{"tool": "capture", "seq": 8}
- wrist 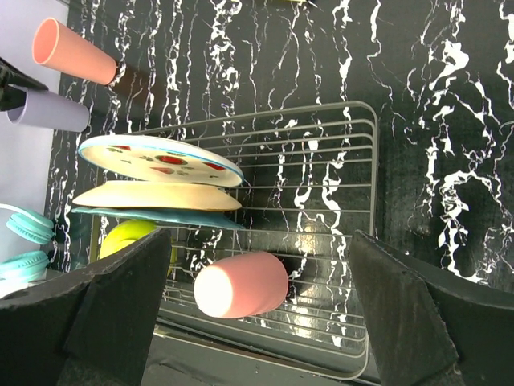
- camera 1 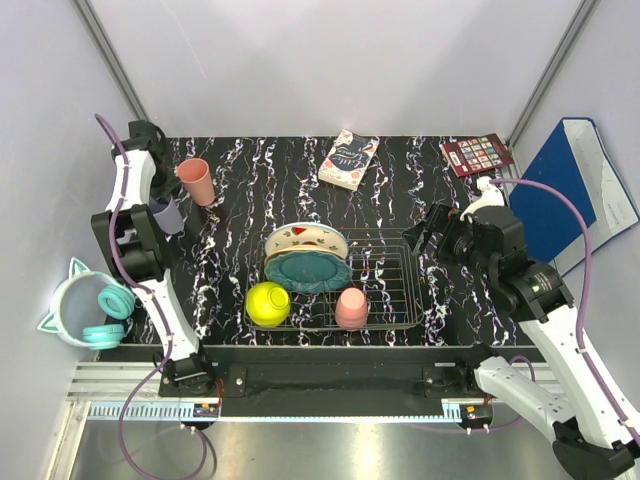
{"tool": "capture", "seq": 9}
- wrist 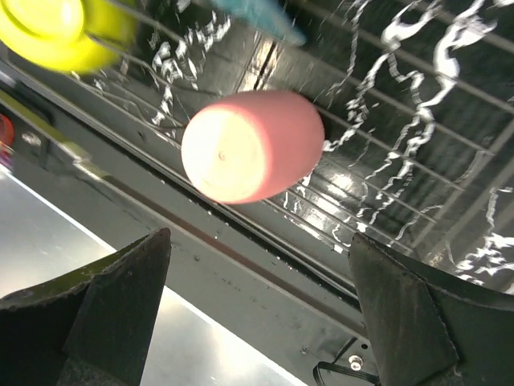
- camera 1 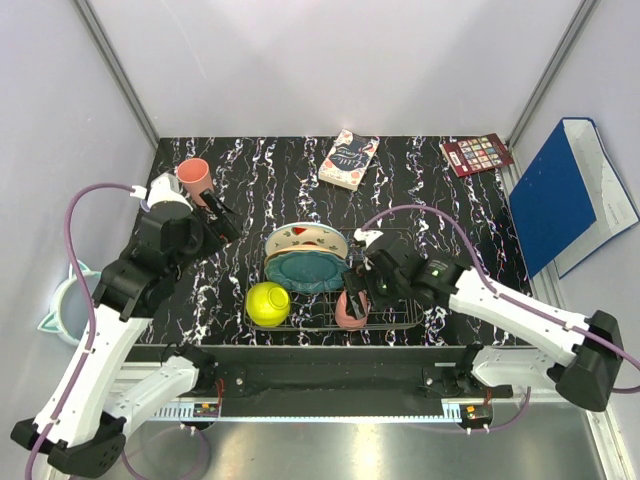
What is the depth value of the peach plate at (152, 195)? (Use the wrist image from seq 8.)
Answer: 31.7 cm
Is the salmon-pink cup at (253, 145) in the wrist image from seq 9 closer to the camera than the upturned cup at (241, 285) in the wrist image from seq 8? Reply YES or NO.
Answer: YES
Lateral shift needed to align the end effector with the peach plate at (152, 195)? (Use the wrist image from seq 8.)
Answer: Left: 10.7 cm
